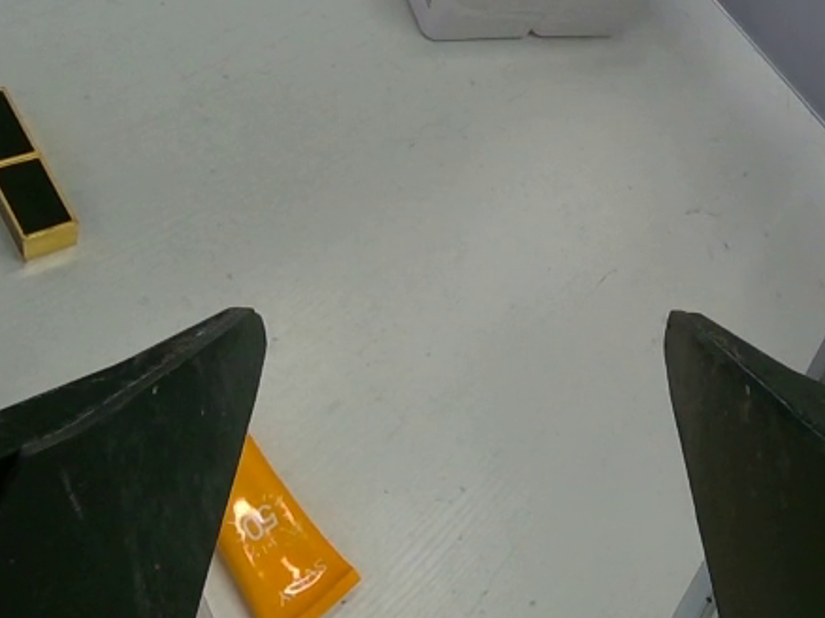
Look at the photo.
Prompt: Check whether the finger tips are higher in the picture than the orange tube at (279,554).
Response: Yes.

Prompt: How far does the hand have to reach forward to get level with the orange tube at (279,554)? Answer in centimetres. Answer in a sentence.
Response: In the gripper's forward direction, the gap from the tips to the orange tube at (279,554) measures 1.2 cm.

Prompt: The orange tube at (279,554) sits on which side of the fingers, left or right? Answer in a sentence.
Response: Measured against the claw, the orange tube at (279,554) lies left.

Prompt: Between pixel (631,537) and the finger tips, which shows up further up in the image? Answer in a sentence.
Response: In the image, the finger tips appear further up.

